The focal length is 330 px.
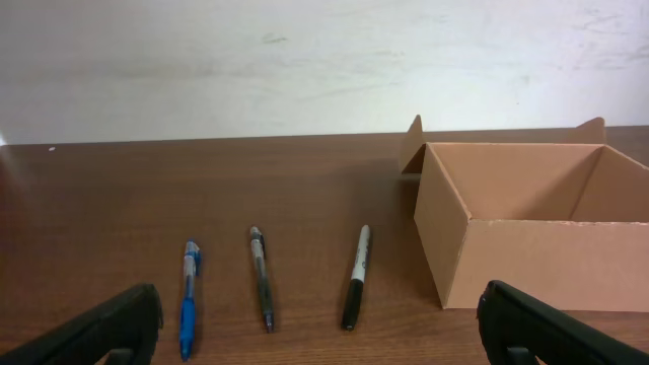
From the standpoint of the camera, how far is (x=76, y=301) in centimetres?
30.3

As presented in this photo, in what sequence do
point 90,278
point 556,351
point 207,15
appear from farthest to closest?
point 207,15
point 90,278
point 556,351

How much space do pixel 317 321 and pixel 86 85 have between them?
0.567 meters

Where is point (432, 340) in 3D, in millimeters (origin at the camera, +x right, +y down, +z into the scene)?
(87, 128, 267)

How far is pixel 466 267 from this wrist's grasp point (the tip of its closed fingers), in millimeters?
204

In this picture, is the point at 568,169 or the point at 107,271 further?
the point at 568,169

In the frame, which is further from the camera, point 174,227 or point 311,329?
point 174,227

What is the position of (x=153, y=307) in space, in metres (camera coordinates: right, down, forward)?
(-0.049, 0.035, 0.092)

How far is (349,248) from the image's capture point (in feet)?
1.184

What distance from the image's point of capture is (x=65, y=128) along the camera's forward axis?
595 mm

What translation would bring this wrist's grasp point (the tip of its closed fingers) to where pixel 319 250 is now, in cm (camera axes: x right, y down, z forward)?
(-0.5, 4.0, 26.3)

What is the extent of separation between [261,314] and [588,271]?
27.1 centimetres

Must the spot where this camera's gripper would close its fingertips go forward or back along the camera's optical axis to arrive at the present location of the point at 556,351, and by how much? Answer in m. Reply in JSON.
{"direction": "back", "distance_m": 0.029}

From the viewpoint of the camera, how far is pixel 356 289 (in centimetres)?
30.2

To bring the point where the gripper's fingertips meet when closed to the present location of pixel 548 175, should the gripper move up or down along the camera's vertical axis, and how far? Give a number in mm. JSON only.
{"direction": "up", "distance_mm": 42}

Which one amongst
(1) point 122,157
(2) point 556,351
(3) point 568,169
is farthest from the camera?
(1) point 122,157

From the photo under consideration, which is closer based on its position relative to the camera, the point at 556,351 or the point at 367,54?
the point at 556,351

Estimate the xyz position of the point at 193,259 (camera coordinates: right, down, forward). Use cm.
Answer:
(-13.6, 7.8, 33.8)

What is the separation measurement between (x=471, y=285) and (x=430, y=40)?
43.2 cm

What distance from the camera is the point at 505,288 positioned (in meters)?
0.085

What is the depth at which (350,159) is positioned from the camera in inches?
21.31

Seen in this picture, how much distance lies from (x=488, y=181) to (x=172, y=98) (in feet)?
1.707

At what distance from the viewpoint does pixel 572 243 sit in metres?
0.242

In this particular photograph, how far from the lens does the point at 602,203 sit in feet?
1.128

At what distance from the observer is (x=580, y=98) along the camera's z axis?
24.30 inches

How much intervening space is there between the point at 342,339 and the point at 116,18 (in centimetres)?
57.0

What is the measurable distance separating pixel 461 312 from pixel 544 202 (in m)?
0.188
